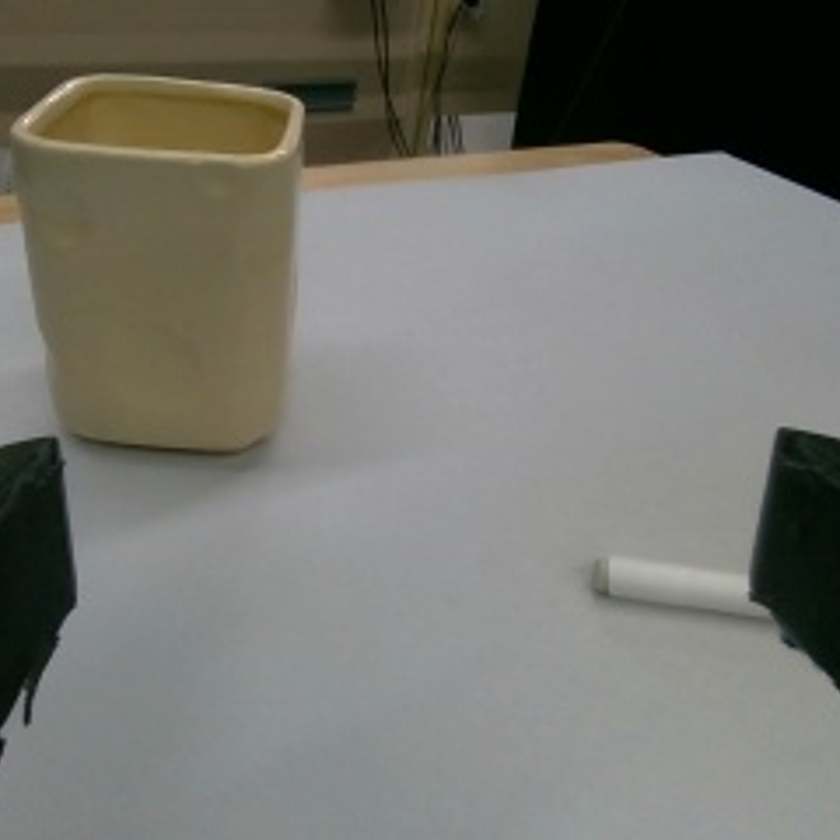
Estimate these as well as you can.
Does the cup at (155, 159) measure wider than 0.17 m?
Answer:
No.
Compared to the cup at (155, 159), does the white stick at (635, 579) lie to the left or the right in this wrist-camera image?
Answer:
Right.
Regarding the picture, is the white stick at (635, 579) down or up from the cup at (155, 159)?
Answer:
Down.
